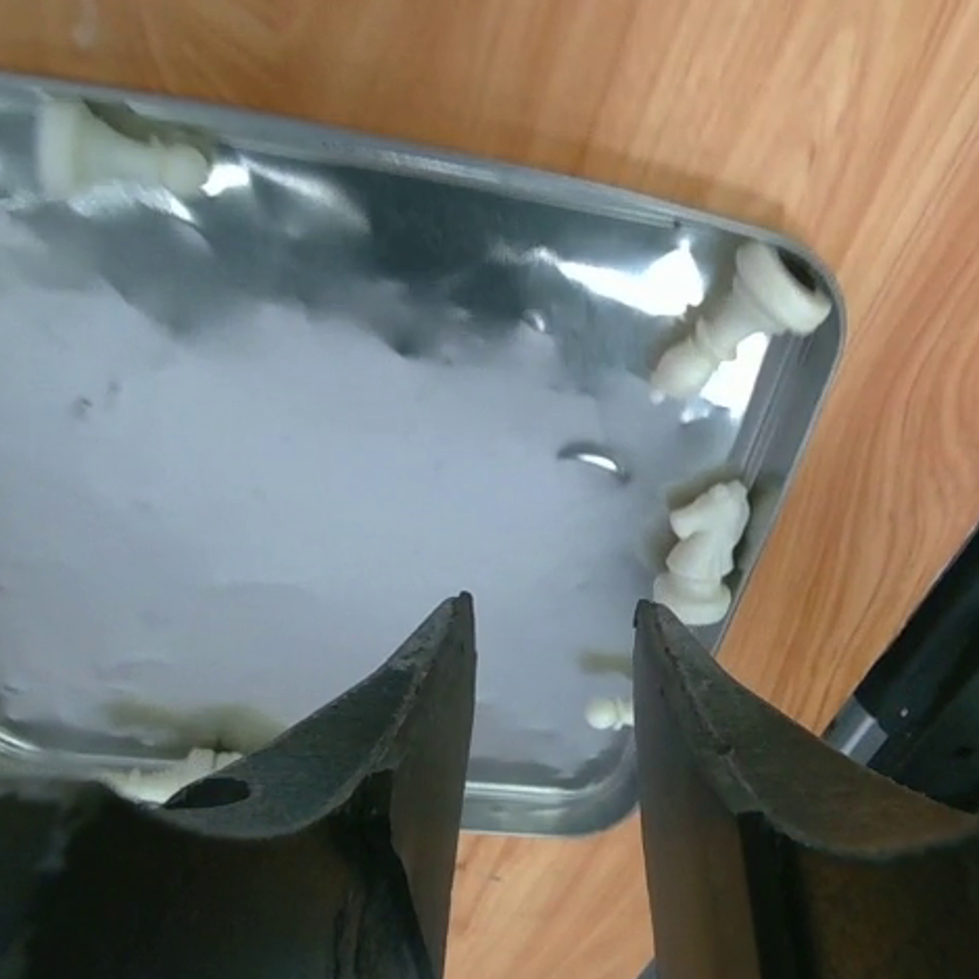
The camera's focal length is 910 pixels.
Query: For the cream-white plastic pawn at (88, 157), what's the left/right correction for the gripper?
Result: From here, 7 cm left.
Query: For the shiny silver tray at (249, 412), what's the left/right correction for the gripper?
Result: From here, 6 cm left.
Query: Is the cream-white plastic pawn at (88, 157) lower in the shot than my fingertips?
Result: No.
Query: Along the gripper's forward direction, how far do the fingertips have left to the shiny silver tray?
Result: That'd be 5 cm.
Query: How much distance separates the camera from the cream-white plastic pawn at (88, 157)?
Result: 14 cm or so.
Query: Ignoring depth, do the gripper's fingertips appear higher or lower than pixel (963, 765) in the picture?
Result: In the picture, the gripper's fingertips appear higher than pixel (963, 765).
